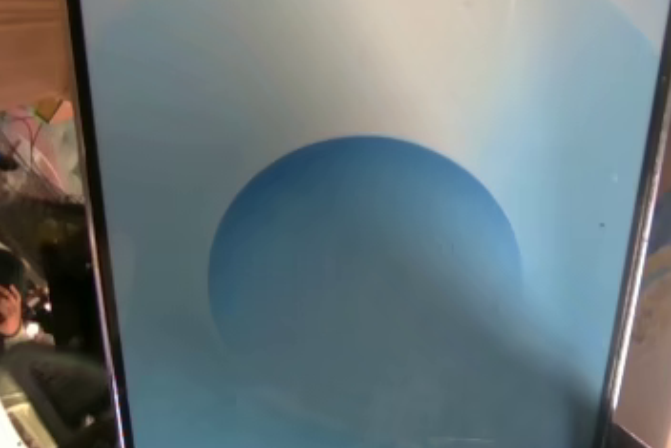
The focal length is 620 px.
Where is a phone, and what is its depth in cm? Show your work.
Position in the image: (372, 67)
Endpoints: (94, 235), (643, 235)
Span in the image = 643 - 94 = 549 px
Real span ≈ 7.0 cm
Distance = focal length * real span / span in the image = 620 * 7.0 / 549 = 7.9 cm
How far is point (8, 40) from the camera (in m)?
0.667
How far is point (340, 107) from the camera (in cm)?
7.4
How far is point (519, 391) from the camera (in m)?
0.085
